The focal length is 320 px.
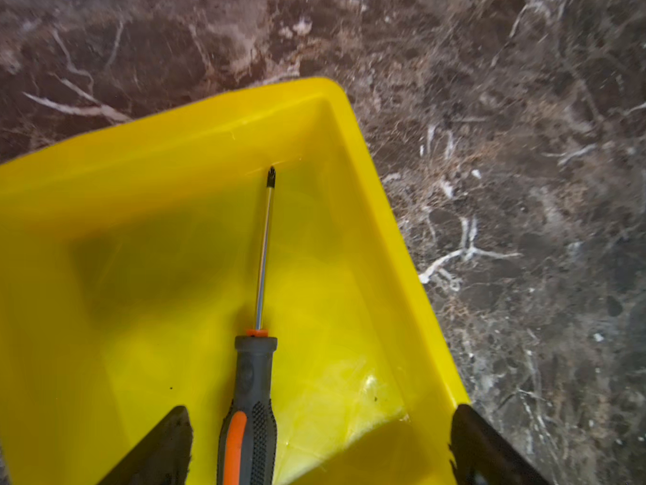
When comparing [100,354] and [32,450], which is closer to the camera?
[32,450]

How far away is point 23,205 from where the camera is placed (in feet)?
0.431

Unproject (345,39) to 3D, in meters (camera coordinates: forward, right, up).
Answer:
(0.253, 0.017, 0.150)

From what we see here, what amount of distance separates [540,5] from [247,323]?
376 millimetres

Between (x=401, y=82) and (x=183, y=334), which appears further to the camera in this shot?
(x=401, y=82)

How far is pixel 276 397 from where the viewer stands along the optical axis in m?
0.197

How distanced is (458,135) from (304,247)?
156 millimetres

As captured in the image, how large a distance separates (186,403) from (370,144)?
0.660 ft

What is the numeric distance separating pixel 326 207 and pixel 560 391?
0.220 meters

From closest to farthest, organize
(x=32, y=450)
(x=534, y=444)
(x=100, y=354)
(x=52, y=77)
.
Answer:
(x=32, y=450) → (x=100, y=354) → (x=52, y=77) → (x=534, y=444)

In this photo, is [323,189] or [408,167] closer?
[323,189]

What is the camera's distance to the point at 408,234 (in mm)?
237

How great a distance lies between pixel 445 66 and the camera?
0.270 m

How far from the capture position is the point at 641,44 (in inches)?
12.81

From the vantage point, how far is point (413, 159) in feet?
0.817

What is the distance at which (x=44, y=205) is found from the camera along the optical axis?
137 mm

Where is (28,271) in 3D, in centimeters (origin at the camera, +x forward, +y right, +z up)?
(14.6, -13.5, -1.2)

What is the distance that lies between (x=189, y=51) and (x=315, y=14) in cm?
10.1

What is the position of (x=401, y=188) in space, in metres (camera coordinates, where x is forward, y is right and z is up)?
(0.243, 0.059, 0.039)

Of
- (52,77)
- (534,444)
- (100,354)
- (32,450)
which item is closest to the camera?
(32,450)

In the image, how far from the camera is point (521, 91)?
28.3 cm

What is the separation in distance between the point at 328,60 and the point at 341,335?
191mm

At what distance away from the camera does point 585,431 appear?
0.242 metres
